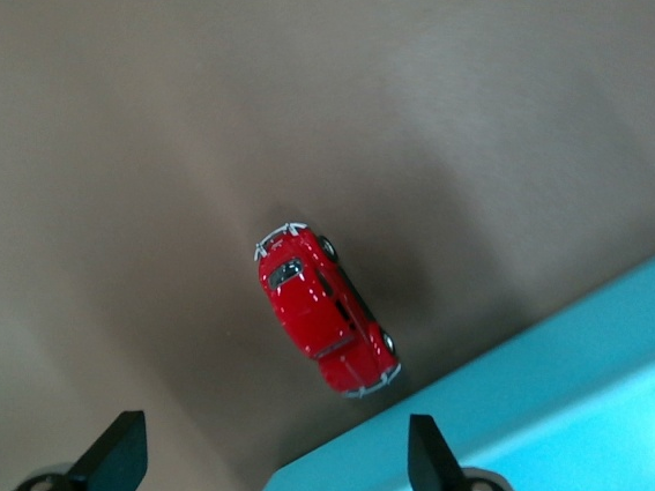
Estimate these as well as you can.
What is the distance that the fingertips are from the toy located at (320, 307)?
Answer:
Approximately 9.5 centimetres
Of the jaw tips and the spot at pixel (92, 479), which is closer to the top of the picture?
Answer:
The jaw tips
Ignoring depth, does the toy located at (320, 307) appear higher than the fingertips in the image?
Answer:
Yes
